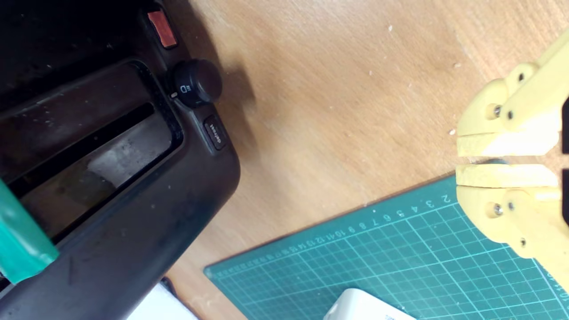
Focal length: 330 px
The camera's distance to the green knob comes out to 0.149 metres.
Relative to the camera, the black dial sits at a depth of 0.266 metres.
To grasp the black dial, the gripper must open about 0.039 metres.
